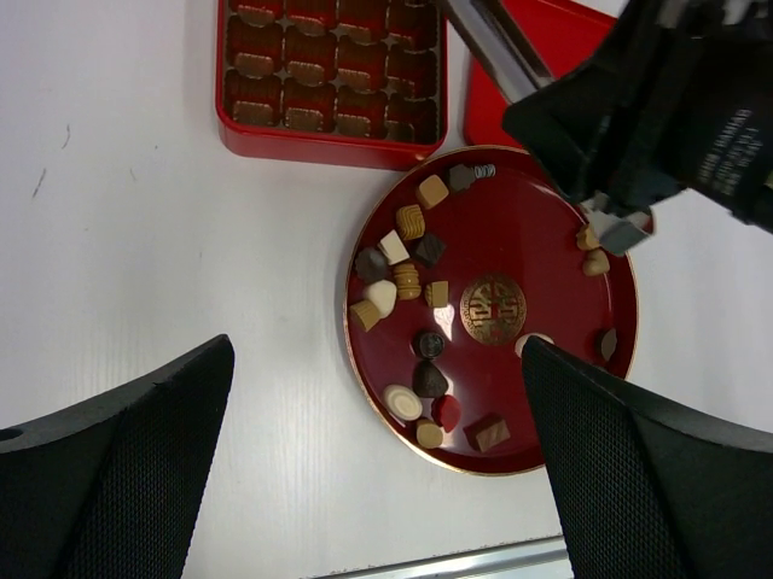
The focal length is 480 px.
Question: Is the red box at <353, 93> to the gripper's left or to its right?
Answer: Left.

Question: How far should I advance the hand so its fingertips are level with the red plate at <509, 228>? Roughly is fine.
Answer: 26 centimetres.

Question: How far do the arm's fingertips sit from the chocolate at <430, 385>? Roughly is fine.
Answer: 28 centimetres.

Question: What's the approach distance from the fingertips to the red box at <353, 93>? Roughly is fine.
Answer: 32 centimetres.

